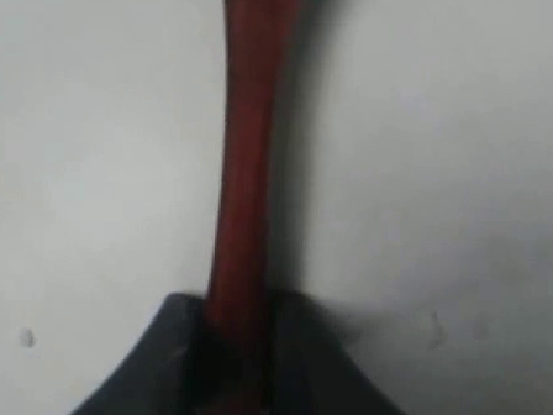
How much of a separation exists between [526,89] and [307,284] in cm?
5.3

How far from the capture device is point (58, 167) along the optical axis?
0.375 feet

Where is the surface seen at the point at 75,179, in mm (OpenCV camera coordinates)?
(-39, -5, 115)

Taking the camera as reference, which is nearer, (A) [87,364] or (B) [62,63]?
(B) [62,63]

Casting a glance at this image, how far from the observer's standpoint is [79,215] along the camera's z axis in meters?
0.119

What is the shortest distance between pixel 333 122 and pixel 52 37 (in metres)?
0.051

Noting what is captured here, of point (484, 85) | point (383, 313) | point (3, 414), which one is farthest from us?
point (3, 414)

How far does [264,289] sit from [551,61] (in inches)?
2.32

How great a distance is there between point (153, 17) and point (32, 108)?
0.029 metres

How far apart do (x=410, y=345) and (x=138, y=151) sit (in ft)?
0.217

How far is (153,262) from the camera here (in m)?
0.123

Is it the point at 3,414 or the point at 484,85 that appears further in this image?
the point at 3,414

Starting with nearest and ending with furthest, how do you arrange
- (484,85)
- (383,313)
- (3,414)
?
(484,85) < (383,313) < (3,414)

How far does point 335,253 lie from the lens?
117mm

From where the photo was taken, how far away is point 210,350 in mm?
109

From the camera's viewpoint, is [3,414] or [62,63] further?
[3,414]

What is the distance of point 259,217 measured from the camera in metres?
0.101

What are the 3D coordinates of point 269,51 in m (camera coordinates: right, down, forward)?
(-0.001, -0.023, 0.088)

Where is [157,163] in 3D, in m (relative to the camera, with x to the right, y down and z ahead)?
(-0.022, -0.008, 0.112)

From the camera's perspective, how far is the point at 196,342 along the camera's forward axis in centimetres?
10.1

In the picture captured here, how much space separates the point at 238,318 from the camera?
0.106 metres

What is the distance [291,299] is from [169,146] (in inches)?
1.42

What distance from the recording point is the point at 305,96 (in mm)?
102
